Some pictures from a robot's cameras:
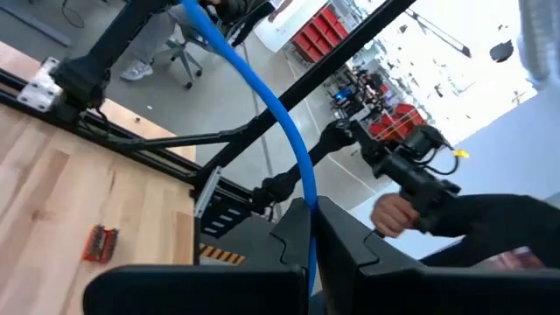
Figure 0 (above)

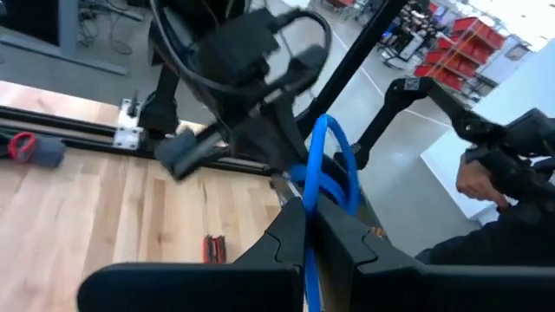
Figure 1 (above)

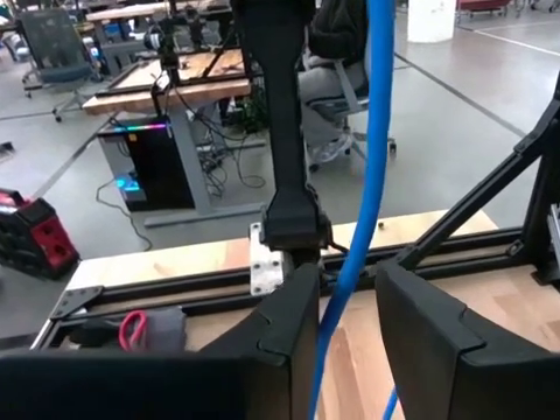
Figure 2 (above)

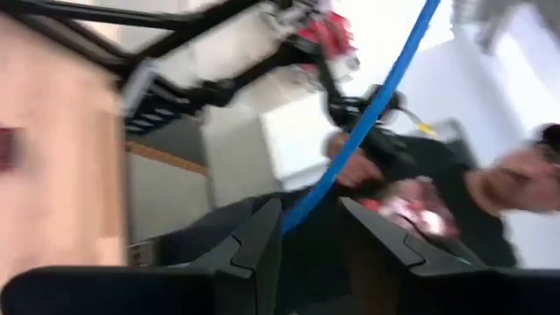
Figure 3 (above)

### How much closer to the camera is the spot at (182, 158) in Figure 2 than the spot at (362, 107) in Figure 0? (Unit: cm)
363 cm

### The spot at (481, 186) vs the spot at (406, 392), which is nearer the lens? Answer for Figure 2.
the spot at (406, 392)

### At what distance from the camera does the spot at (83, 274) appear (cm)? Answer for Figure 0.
50 cm

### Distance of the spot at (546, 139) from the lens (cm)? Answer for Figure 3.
60 cm

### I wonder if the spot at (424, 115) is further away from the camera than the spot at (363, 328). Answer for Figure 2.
yep

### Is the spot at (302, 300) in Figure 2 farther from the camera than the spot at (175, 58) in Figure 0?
nope

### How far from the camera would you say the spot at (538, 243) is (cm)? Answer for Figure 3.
247 cm

